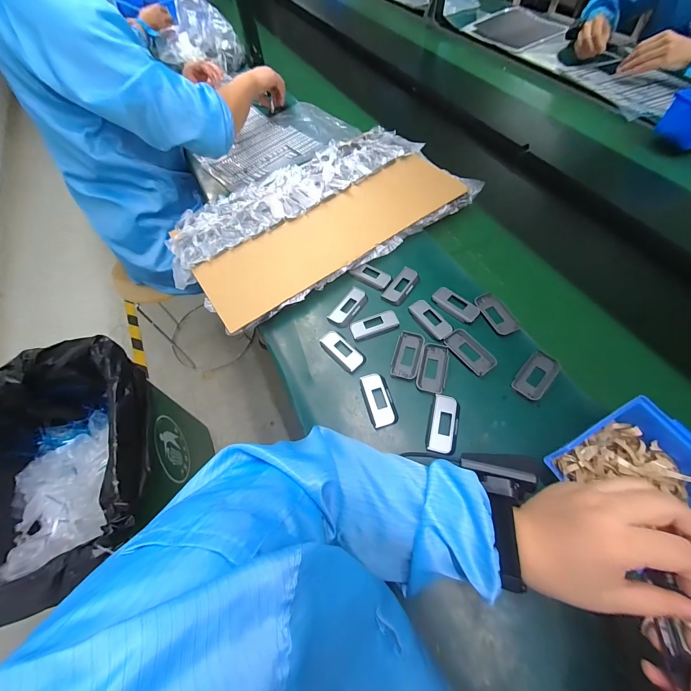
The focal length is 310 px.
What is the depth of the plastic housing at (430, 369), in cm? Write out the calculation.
Opposite edges: (438, 345), (427, 392)
Actual size ~ 7.0 cm
Size in pixels = sqrt((438 - 427)**2 + (392 - 345)**2) = 48 px
Depth = focal length * actual size / size in pixels = 310 * 7.0 / 48 = 45.2 cm
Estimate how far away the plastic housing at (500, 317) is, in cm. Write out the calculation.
Opposite edges: (481, 295), (512, 333)
Actual size ~ 7.7 cm
Size in pixels = sqrt((512 - 481)**2 + (333 - 295)**2) = 49 px
Depth = focal length * actual size / size in pixels = 310 * 7.7 / 49 = 48.7 cm
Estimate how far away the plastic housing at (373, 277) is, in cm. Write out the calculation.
Opposite edges: (353, 268), (387, 286)
Actual size ~ 6.6 cm
Size in pixels = sqrt((387 - 353)**2 + (286 - 268)**2) = 38 px
Depth = focal length * actual size / size in pixels = 310 * 6.6 / 38 = 53.8 cm
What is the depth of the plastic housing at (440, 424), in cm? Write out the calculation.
Opposite edges: (447, 396), (439, 454)
Actual size ~ 7.6 cm
Size in pixels = sqrt((447 - 439)**2 + (454 - 396)**2) = 59 px
Depth = focal length * actual size / size in pixels = 310 * 7.6 / 59 = 39.9 cm
